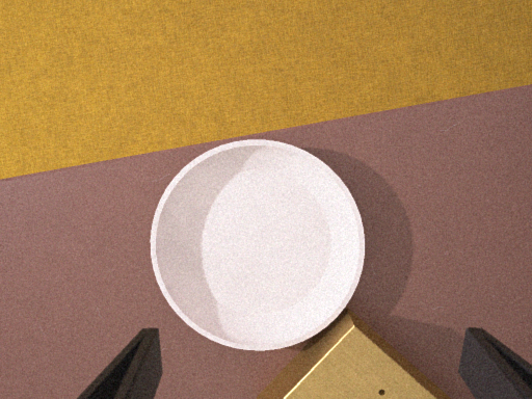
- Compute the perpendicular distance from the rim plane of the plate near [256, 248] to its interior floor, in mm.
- Approximately 14 mm.
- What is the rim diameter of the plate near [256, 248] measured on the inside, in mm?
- Approximately 132 mm.
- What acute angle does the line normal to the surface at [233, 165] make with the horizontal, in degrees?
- Approximately 63 degrees.
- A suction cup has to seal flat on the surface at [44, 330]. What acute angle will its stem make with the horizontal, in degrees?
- Approximately 90 degrees.
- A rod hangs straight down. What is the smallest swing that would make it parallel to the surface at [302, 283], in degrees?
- Approximately 90 degrees.
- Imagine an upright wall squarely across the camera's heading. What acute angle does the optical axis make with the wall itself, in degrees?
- Approximately 6 degrees.
